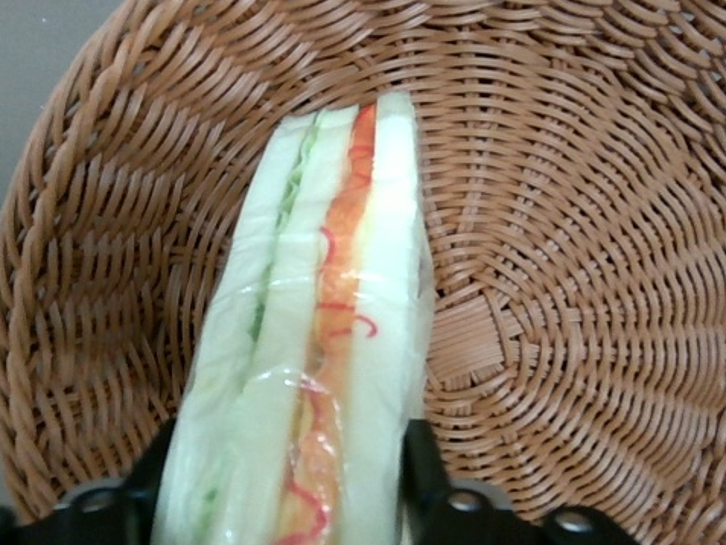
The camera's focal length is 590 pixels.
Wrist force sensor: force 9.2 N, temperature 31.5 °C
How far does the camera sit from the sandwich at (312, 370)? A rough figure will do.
132mm

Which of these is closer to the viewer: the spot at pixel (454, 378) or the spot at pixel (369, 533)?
the spot at pixel (369, 533)

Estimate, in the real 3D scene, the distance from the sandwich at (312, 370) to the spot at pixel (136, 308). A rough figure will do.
103mm

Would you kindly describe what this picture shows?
A plastic-wrapped sandwich with white bread and green and orange fillings sits between two black gripper fingers over a round brown wicker basket.

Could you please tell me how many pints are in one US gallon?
8 pints

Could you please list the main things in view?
A wrapped sandwich, a basket and black gripper fingers

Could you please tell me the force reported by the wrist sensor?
9.2 N

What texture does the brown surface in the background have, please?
A woven wicker texture

